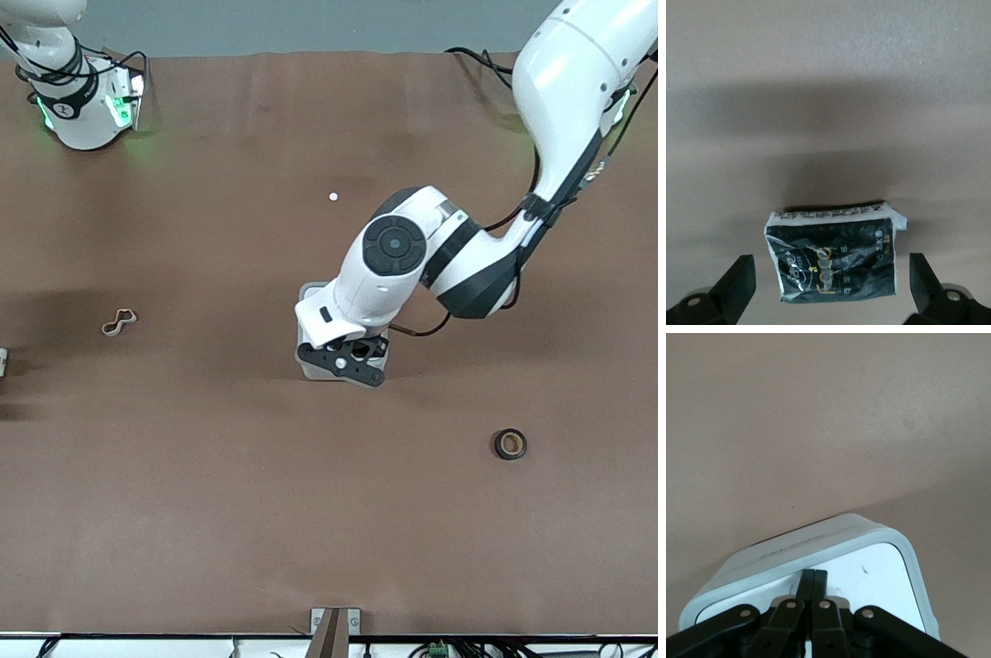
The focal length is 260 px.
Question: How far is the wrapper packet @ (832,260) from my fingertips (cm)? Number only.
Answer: 1.7

